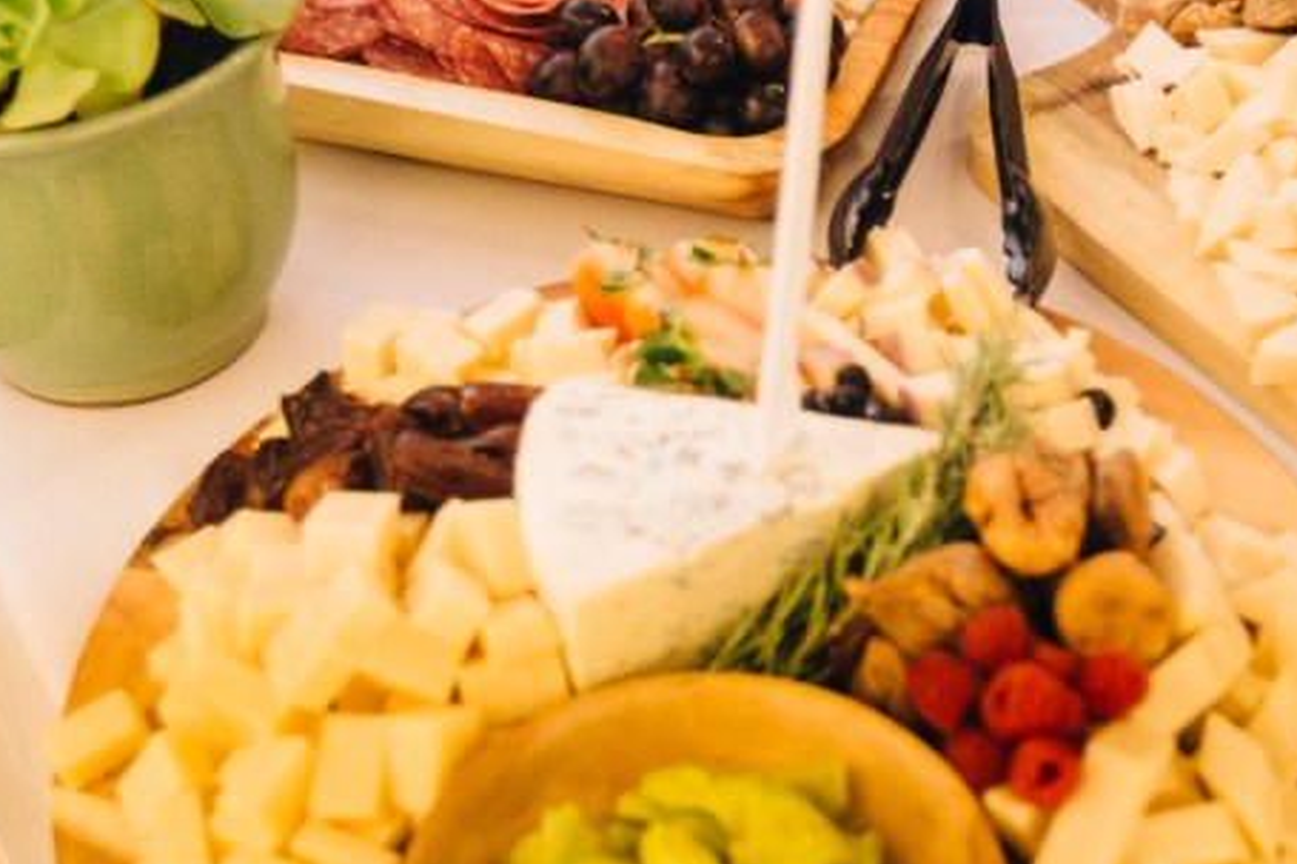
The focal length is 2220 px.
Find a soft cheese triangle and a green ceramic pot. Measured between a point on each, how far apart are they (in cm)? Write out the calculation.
Soft cheese triangle: at (677, 514), depth ≈ 64.1 cm
Green ceramic pot: at (92, 229), depth ≈ 75.2 cm
Offset in the image plane ≈ 22.6 cm
Depth offset = 75.2 - 64.1 = 11.1 cm
Distance = sqrt(offset in the image plane^2 + depth offset^2) = sqrt(22.6^2 + 11.1^2) = 25.2 cm
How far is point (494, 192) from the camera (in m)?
0.933
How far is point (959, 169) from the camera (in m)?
0.947
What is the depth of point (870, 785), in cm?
61.3
